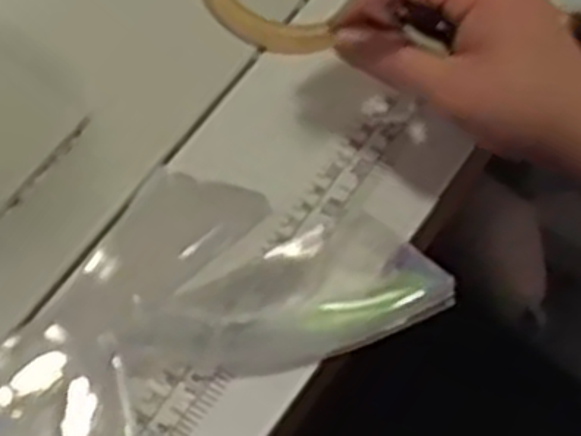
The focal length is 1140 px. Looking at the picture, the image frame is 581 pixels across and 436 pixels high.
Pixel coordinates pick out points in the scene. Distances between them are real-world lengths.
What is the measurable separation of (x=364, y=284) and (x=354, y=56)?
96mm

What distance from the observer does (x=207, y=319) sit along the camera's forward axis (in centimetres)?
47.8

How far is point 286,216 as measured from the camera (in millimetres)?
508

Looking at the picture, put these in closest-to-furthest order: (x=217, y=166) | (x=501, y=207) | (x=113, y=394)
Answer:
(x=113, y=394) → (x=217, y=166) → (x=501, y=207)

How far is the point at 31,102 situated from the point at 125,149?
48 mm

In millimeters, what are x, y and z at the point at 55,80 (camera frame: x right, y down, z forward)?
(-109, -64, 529)

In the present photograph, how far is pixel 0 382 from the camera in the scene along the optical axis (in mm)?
458

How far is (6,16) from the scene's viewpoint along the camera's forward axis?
54.1 centimetres

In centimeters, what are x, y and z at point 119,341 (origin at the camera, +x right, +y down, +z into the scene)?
(-7.1, 5.1, 47.4)

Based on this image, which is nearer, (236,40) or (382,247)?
(382,247)

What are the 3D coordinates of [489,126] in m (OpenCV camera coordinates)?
(0.081, -0.037, 0.470)

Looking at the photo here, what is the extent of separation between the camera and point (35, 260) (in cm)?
49.6

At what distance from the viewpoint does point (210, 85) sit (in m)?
0.541

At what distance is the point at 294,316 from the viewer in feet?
1.565

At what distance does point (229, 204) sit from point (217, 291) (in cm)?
4.1

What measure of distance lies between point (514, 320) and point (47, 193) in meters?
0.361

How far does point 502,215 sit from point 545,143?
0.851ft

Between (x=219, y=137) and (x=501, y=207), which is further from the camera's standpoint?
(x=501, y=207)

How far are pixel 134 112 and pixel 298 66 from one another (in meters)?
0.081

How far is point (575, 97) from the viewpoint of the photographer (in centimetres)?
46.8

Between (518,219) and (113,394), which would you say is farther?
(518,219)

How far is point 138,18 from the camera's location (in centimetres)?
55.8

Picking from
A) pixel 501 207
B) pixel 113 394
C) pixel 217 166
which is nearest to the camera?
pixel 113 394
